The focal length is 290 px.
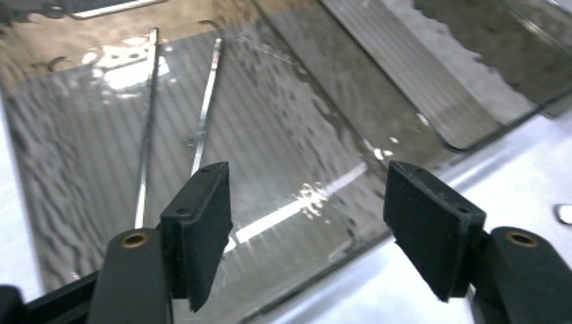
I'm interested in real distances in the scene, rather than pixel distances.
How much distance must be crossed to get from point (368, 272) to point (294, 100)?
0.489 ft

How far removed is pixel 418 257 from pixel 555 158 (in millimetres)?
286

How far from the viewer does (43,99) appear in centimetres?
19.5

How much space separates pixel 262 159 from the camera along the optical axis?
0.228 meters

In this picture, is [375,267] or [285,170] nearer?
[375,267]

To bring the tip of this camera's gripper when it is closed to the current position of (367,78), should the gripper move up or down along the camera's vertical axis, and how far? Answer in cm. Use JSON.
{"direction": "up", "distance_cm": 6.4}

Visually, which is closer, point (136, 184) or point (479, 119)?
point (136, 184)

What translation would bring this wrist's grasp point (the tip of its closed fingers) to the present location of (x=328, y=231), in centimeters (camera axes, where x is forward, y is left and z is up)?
(9.6, -2.1, -4.2)

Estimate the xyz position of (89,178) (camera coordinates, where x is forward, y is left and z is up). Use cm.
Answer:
(20.4, 13.7, -1.2)

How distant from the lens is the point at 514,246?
2.41 inches

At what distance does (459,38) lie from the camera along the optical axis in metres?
0.281

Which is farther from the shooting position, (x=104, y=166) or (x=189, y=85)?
(x=189, y=85)

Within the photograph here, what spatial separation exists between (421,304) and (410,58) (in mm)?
236

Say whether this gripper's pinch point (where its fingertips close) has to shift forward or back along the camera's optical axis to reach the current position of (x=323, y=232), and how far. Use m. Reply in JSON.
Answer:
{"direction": "forward", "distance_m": 0.095}

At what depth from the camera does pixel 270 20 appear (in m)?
0.282

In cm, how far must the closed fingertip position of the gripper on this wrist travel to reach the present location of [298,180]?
11.1

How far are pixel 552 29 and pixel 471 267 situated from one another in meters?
0.308

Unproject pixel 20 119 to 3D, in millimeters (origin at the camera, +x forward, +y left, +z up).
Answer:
(146, 134, 22)

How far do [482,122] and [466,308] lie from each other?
0.172 metres

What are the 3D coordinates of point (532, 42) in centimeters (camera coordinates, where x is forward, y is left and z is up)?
(23.2, -19.7, 9.6)

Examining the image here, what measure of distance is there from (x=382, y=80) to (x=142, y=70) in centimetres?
19.9

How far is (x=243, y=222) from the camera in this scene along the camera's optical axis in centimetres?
20.4

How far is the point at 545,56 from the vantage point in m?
0.228

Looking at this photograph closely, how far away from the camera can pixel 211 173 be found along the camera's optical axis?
0.092 metres

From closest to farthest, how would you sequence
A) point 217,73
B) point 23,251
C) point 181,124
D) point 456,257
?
point 456,257, point 23,251, point 181,124, point 217,73

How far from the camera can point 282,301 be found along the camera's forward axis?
0.153m

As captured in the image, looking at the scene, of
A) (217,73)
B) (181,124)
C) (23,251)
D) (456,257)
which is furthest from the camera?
(217,73)
